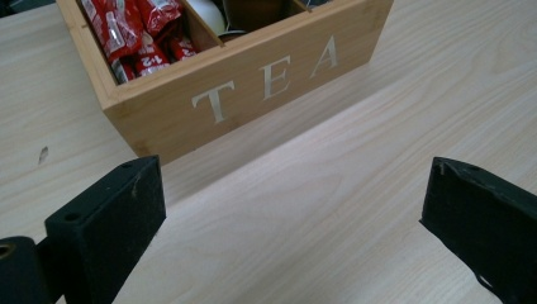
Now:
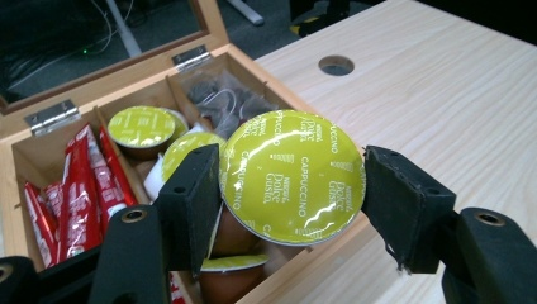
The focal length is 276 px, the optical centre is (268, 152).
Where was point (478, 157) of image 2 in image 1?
[464, 21]
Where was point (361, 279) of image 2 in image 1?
[349, 88]
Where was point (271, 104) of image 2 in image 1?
out of view
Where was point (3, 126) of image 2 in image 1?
out of view
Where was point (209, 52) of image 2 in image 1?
out of view
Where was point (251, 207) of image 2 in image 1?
out of view
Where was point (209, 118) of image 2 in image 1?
out of view
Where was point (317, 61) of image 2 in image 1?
out of view
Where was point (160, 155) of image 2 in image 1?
out of view
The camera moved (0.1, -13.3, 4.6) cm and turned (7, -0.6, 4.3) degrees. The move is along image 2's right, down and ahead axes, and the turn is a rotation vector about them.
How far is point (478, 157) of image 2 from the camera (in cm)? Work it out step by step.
Match in image 1: (464, 21)
Lens distortion: small
With the camera's turn undone = (464, 21) rotated by (-7, 0.6, -4.3) degrees = (449, 46)
Parallax in y = 46 - 157 = -111 px
Pixels from centre = 46 - 152 = -106 px
Depth = (focal length * move down - pixels from centre * move ahead) / parallax = (276 * (-13.3) - (-106) * 4.6) / (-111) = (-3670.8 - (-487.6)) / (-111) = -3183.2 / (-111) = 28.7 cm
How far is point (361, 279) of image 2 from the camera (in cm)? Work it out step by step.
Match in image 1: (349, 88)
Lens distortion: small
With the camera's turn undone = (349, 88) rotated by (-7, 0.6, -4.3) degrees = (347, 117)
Parallax in y = 117 - 279 = -162 px
Pixels from centre = 117 - 152 = -35 px
Depth = (focal length * move down - pixels from centre * move ahead) / parallax = (276 * (-13.3) - (-35) * 4.6) / (-162) = (-3670.8 - (-161)) / (-162) = -3509.8 / (-162) = 21.7 cm
